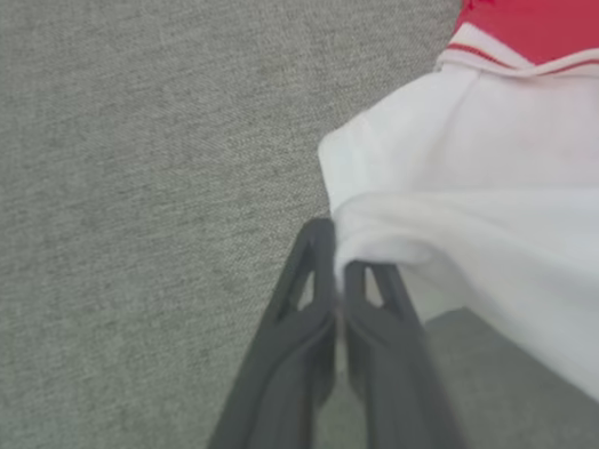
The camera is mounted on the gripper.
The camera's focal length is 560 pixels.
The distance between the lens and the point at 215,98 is 17.0 centimeters.
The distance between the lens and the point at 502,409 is 13.5 centimeters.
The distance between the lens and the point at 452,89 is 15.2 centimeters.
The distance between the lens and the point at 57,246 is 16.3 centimeters.
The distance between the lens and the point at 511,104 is 14.9 centimeters.
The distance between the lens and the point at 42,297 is 15.9 centimeters.
